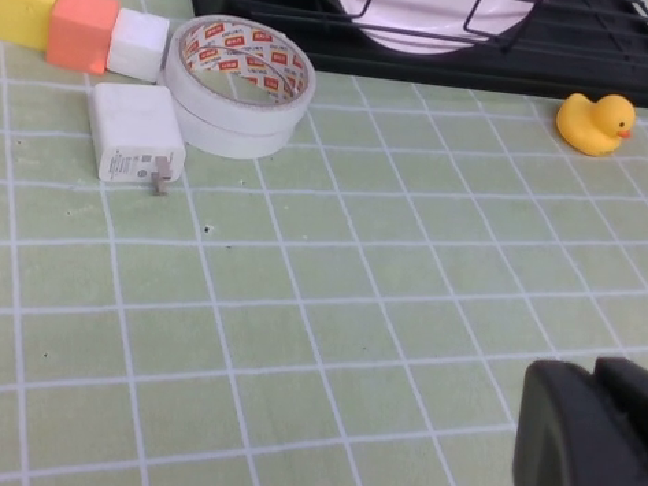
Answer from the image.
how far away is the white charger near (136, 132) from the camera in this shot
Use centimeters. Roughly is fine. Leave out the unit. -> 45
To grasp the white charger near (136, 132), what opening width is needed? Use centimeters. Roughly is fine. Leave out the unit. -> 5
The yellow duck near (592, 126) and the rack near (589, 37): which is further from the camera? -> rack
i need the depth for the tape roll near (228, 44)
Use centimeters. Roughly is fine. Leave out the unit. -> 54
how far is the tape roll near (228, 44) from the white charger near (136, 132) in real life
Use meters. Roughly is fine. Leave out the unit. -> 0.12
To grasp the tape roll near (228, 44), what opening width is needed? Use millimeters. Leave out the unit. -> 89
